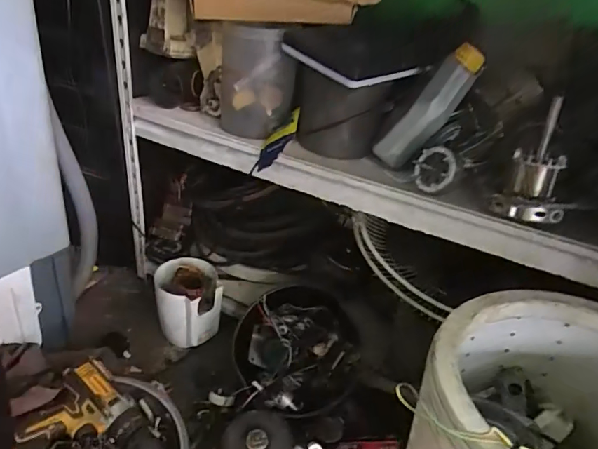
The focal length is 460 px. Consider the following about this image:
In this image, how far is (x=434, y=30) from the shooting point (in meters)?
0.84

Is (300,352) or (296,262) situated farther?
(296,262)

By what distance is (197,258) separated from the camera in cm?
95.9

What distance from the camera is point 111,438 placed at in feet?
2.13

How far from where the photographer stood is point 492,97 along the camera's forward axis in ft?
2.55

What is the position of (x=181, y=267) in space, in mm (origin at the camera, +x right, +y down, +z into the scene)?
(-242, 89, 938)

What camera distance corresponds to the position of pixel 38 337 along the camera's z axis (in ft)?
2.56

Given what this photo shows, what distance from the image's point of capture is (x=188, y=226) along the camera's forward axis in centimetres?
108.5

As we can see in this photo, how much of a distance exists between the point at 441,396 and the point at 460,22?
0.67 metres

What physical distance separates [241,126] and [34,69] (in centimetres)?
34.0

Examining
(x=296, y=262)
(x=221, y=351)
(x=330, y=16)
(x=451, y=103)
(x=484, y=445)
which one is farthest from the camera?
(x=296, y=262)

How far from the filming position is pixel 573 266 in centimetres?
59.5

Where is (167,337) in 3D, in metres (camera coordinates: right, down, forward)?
(-0.270, 0.231, 0.931)

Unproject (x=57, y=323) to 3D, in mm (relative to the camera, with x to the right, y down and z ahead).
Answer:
(-431, 176, 798)

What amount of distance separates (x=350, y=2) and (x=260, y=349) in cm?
61.1

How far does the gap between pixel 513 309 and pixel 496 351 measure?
0.329ft

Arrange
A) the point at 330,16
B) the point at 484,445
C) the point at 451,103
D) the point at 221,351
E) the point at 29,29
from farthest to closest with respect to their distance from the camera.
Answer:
the point at 221,351 → the point at 330,16 → the point at 451,103 → the point at 29,29 → the point at 484,445

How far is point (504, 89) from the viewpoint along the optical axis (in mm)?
769

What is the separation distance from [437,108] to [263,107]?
0.28 metres

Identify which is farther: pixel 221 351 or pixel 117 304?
pixel 117 304

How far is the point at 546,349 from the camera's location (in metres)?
0.61

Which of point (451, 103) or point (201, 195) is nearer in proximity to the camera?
point (451, 103)

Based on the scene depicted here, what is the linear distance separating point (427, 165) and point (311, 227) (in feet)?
1.13
